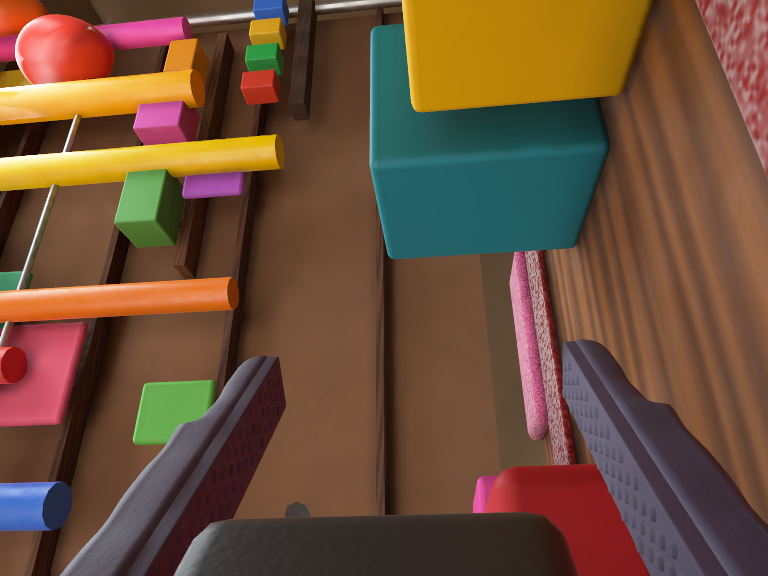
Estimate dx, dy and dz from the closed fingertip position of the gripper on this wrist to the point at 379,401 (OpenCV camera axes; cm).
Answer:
(-2.4, 31.1, 152.6)

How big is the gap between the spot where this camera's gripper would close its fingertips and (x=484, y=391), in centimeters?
164.0

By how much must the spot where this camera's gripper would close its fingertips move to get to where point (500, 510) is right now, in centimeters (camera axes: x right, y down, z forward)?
(3.5, 6.1, 5.5)

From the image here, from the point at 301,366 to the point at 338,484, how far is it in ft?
1.295

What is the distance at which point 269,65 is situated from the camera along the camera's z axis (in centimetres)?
224.4

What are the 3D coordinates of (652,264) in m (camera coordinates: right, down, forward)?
(0.185, -0.016, 0.393)

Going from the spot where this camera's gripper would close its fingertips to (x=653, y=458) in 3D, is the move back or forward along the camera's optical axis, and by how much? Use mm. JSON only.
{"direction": "back", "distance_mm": 62}

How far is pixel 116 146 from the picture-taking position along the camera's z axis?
242.6 centimetres

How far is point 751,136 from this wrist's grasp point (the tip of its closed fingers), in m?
0.183

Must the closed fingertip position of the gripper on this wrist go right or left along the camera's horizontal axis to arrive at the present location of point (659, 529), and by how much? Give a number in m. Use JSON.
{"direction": "right", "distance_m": 0.035}

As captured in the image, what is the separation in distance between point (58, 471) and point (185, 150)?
1.091m

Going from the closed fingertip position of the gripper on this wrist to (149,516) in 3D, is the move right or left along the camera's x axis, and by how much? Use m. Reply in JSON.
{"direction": "left", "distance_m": 0.052}

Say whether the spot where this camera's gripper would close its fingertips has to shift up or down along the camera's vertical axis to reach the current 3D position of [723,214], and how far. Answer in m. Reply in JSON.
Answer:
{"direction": "up", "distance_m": 0.063}

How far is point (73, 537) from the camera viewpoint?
5.529ft

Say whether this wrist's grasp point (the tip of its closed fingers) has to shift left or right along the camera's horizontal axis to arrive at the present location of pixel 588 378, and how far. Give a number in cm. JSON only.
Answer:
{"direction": "right", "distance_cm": 3.9}

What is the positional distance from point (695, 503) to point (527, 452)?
2725mm

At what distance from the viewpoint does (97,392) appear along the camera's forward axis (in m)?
1.897

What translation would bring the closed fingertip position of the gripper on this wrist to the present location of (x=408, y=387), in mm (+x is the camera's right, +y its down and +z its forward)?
(66, 286, 1619)

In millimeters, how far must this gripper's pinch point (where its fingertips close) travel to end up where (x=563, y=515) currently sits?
95

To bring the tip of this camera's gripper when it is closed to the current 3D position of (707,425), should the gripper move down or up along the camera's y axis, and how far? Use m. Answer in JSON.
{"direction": "down", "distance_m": 0.053}
